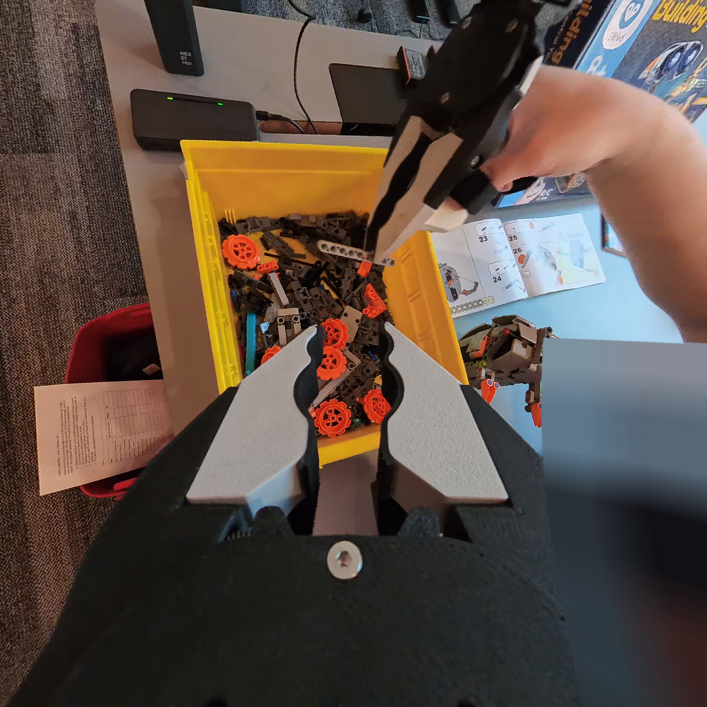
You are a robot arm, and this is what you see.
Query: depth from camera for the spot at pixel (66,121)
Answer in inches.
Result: Around 38 inches.
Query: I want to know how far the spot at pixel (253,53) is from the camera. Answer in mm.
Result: Around 391 millimeters.
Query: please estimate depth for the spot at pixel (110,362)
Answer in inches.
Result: Around 31 inches.
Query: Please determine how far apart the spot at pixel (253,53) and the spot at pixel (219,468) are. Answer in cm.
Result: Around 54 centimeters.
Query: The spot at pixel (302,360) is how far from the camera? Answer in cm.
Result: Around 11 centimeters.
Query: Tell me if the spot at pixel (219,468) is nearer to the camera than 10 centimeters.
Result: Yep.
